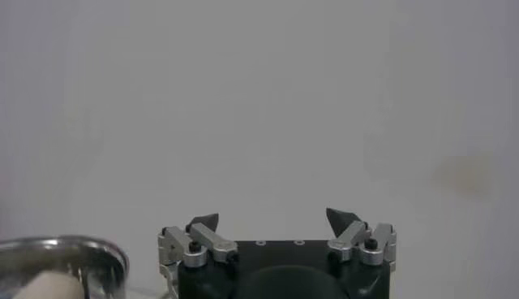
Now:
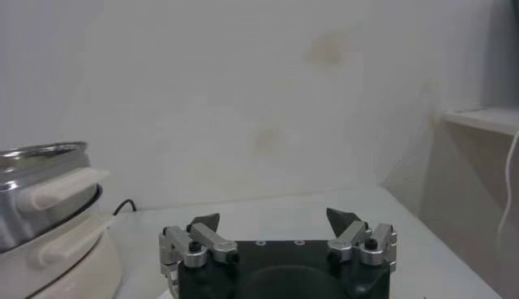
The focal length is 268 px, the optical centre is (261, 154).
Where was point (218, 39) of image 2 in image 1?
[309, 130]
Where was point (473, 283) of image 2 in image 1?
out of view
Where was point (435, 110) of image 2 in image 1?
out of view
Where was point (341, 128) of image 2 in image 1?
[462, 272]
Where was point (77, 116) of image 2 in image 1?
[140, 184]
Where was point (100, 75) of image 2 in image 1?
[171, 147]
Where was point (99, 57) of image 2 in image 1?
[174, 129]
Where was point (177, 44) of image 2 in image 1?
[259, 128]
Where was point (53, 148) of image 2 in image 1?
[98, 245]
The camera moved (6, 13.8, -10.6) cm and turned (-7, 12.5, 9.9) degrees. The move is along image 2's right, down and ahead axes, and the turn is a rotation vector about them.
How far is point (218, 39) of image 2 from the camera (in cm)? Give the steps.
In image 1: (309, 130)
Lens distortion: small
With the camera's turn undone = (309, 130) rotated by (7, -12.5, -9.9) degrees = (243, 94)
Disparity in y = 94 − 39 = 55 px
Pixels from centre = 94 − 154 = -60 px
Depth = (focal length × move down − pixels from centre × move ahead) ÷ disparity = (268 × 13.8 − (-60) × (-10.6)) ÷ 55 = (3698.4 − 636) ÷ 55 = 3062.4 ÷ 55 = 55.7 cm
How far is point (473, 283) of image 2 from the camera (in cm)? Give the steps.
In image 1: out of view, so can't triangulate
Depth ≈ 33.0 cm
